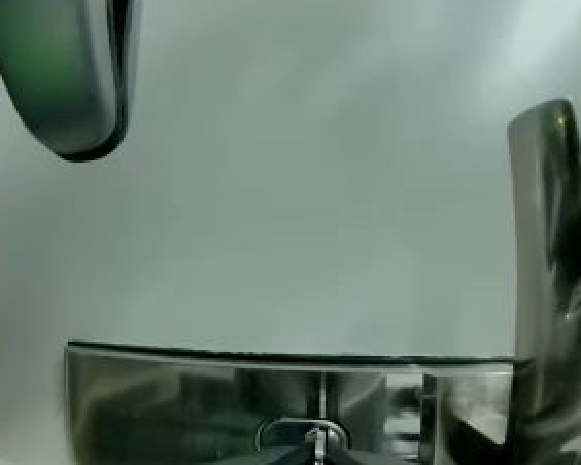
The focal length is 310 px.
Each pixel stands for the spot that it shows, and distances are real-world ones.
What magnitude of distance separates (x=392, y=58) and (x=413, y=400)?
0.187m

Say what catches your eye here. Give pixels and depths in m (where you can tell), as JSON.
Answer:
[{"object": "lever handle", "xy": [551, 289], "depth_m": 0.070}, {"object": "thin metal key", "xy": [320, 451]}]

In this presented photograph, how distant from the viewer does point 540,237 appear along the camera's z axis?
0.251 feet

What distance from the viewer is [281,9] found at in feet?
0.637

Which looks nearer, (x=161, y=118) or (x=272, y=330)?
(x=272, y=330)

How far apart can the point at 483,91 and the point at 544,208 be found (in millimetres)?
122

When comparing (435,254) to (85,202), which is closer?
(435,254)

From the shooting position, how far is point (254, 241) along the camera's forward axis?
153mm

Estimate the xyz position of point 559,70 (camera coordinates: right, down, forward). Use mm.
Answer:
(177, -122, 162)

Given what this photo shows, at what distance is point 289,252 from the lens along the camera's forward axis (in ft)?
0.490

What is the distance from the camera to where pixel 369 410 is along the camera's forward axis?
11.2 cm

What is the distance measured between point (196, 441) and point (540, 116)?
191 millimetres

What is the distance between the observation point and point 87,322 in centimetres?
15.3

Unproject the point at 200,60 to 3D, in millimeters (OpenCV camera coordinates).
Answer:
(-57, -108, 189)

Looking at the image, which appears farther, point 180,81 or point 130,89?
point 180,81

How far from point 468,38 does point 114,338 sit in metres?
0.277

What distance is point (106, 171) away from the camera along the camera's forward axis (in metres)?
0.176

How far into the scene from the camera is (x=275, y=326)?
0.461ft
